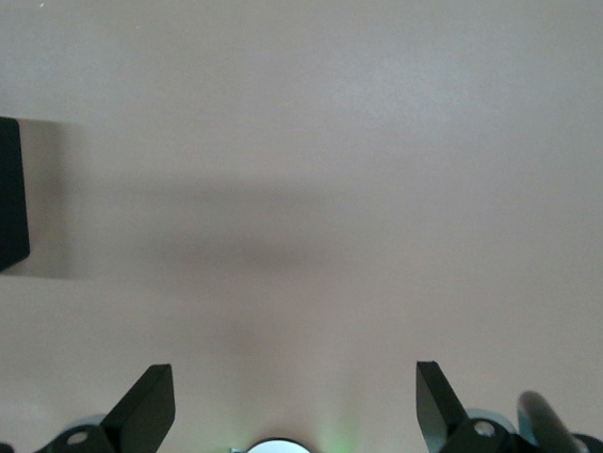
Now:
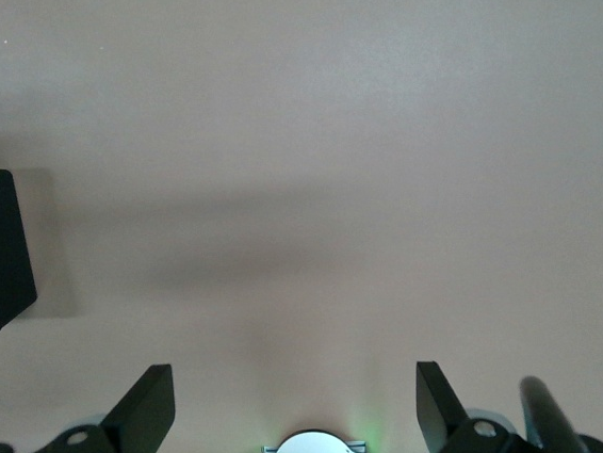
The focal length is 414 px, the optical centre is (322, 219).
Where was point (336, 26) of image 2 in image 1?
[373, 44]
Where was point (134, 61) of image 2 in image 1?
[168, 44]
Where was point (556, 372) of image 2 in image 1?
hidden
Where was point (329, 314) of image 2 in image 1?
[319, 326]
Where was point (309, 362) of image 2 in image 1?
[291, 370]
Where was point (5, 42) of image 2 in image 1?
[42, 3]
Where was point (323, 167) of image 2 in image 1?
[337, 180]
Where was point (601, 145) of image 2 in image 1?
out of view
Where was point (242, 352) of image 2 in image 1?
[225, 350]
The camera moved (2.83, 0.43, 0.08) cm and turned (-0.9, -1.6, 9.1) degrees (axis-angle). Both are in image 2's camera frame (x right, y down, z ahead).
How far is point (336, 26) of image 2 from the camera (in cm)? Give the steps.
In image 1: (373, 44)
Lens distortion: small
Corrected for the turn = (373, 44) rotated by (0.9, 1.6, -9.1) degrees = (356, 29)
Parallax in x = 356 - 336 = 20 px
Pixels from centre = 356 - 322 = 34 px
Depth = (focal length * move right - pixels from centre * move ahead) / parallax = (414 * 2.83 - 34 * 0.08) / 20 = (1171.62 - 2.72) / 20 = 1168.9 / 20 = 58.4 cm
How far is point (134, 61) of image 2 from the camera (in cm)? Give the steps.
In image 1: (168, 44)
Lens distortion: small
Corrected for the turn = (168, 44) rotated by (0.9, 1.6, -9.1) degrees = (154, 64)
Parallax in x = 154 - 134 = 20 px
Pixels from centre = 154 - 322 = -168 px
Depth = (focal length * move right - pixels from centre * move ahead) / parallax = (414 * 2.83 - (-168) * 0.08) / 20 = (1171.62 - (-13.44)) / 20 = 1185.06 / 20 = 59.3 cm
